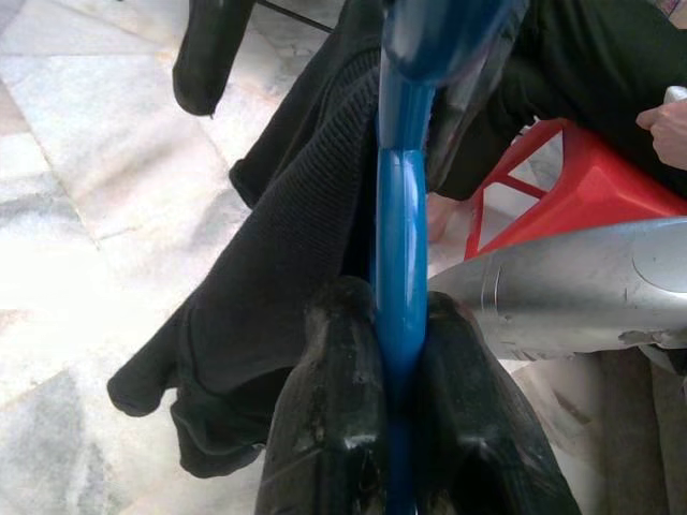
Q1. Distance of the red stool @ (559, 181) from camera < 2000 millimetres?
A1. Yes.

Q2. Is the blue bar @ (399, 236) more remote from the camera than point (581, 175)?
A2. No.

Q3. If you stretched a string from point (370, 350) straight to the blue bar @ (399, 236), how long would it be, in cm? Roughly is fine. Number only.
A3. 2

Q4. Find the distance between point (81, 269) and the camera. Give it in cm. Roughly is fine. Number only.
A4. 82

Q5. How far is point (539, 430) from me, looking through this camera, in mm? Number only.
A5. 60

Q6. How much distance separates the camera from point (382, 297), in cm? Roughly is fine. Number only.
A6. 7

